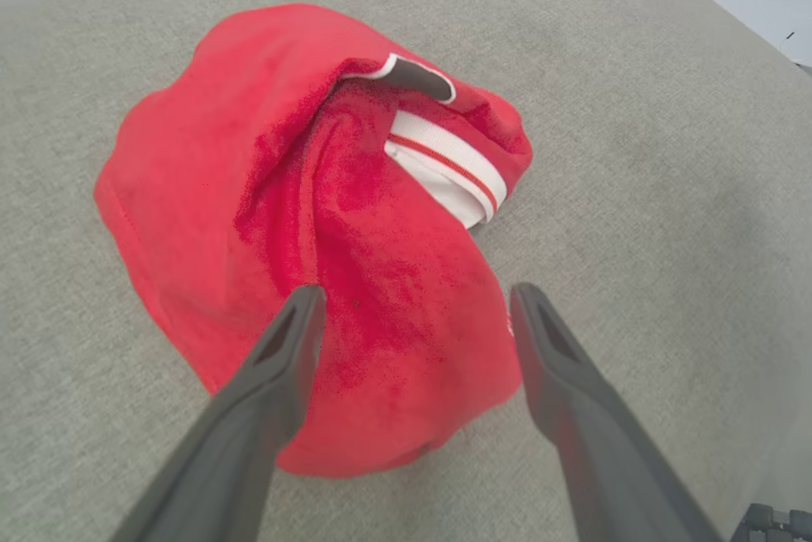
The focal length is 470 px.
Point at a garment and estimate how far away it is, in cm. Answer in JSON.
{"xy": [308, 168], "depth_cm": 14.9}
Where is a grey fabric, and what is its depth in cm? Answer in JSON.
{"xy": [13, 401], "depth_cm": 16.6}
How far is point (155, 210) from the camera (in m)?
0.163
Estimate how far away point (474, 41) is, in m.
0.326
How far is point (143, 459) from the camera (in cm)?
16.7
